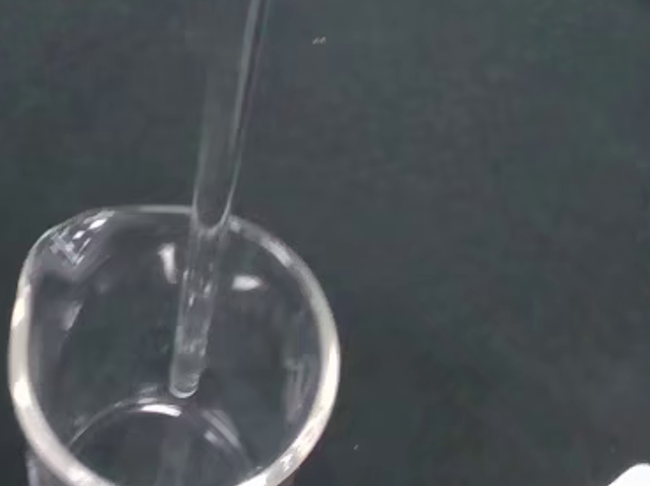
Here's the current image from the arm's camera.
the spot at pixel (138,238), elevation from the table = 8.8 centimeters.
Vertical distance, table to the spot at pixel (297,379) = 8.2 centimeters.
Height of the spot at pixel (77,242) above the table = 9.0 centimeters.
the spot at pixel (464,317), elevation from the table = 0.0 centimeters.
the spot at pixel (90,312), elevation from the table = 6.8 centimeters.
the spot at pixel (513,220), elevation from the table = 0.0 centimeters.
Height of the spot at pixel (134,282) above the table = 7.3 centimeters.
